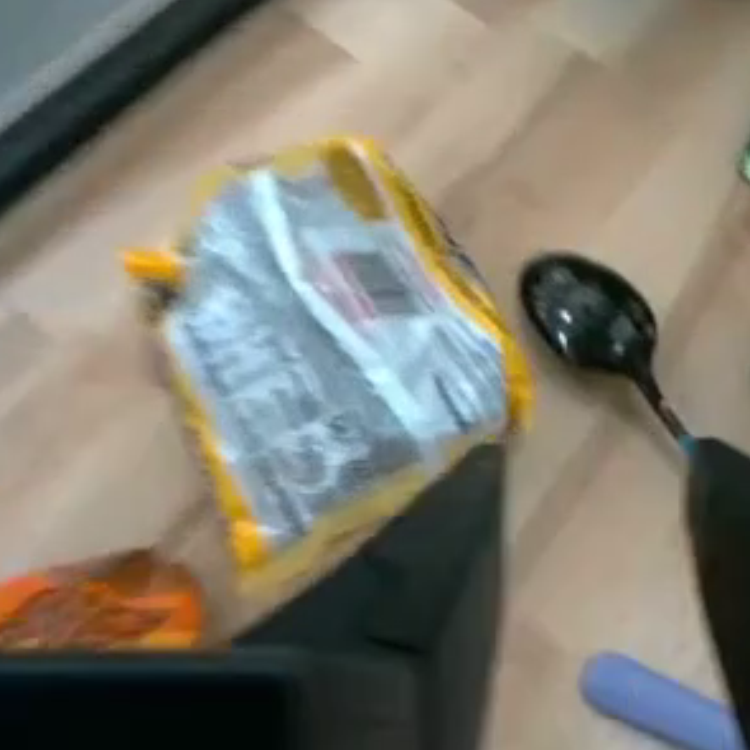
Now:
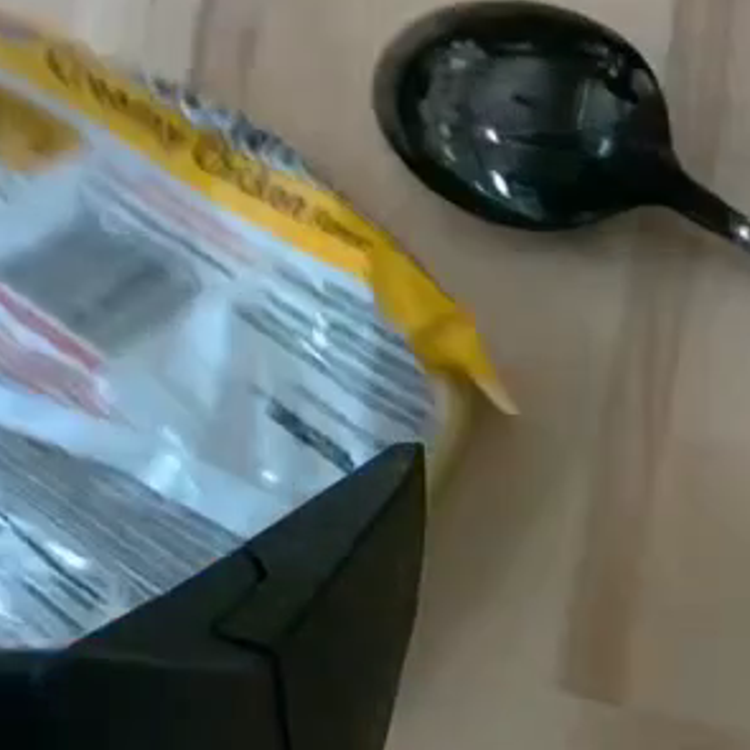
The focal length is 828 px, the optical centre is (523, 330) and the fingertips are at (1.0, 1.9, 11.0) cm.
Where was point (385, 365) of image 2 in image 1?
[493, 382]
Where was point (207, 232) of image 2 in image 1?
[429, 290]
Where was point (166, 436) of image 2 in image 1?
[388, 361]
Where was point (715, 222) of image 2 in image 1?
[654, 398]
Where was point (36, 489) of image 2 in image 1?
[316, 354]
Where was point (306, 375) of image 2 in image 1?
[454, 369]
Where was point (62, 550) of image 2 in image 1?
[310, 385]
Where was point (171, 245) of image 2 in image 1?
[413, 286]
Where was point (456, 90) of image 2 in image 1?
[554, 288]
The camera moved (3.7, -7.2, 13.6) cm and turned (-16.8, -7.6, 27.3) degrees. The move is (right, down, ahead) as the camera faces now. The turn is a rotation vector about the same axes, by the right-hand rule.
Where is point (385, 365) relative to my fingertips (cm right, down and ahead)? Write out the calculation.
Match in image 1: (493, 382)
Lens distortion: small
Without the rotation = (493, 382) rotated by (16.8, 7.6, -27.3) degrees = (570, 126)
Disparity in y = 126 - 365 = -239 px
Pixels from centre = 126 - 330 = -204 px
Depth = (focal length * move down - pixels from centre * move ahead) / disparity = (828 * (-7.2) - (-204) * 13.6) / (-239) = (-5961.6 - (-2774.4)) / (-239) = -3187.2 / (-239) = 13.3 cm
Right of the camera = (x - centre x) * depth / focal length = (385 - 523) * 13.3 / 828 = -2.2 cm
Down from the camera = (y - centre y) * depth / focal length = (365 - 330) * 13.3 / 828 = 0.6 cm
From the fingertips = (right, down, depth) - fingertips = (-2.2, 0.6, 13.3) - (1.0, 1.9, 11.0) = (-3.2, -1.3, 2.3) cm
Between the fingers? no
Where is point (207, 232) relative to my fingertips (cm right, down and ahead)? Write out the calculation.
Match in image 1: (429, 290)
Lens distortion: small
Without the rotation = (429, 290) rotated by (16.8, 7.6, -27.3) degrees = (467, 71)
Disparity in x = 467 - 207 = 260 px
Pixels from centre = 467 - 523 = -56 px
Depth = (focal length * move right - pixels from centre * move ahead) / disparity = (828 * 3.7 - (-56) * 13.6) / 260 = (3063.6 - (-761.6)) / 260 = 3825.2 / 260 = 14.7 cm
Right of the camera = (x - centre x) * depth / focal length = (207 - 523) * 14.7 / 828 = -5.6 cm
Down from the camera = (y - centre y) * depth / focal length = (232 - 330) * 14.7 / 828 = -1.7 cm
From the fingertips = (right, down, depth) - fingertips = (-5.6, -1.7, 14.7) - (1.0, 1.9, 11.0) = (-6.6, -3.6, 3.7) cm
Between the fingers? no
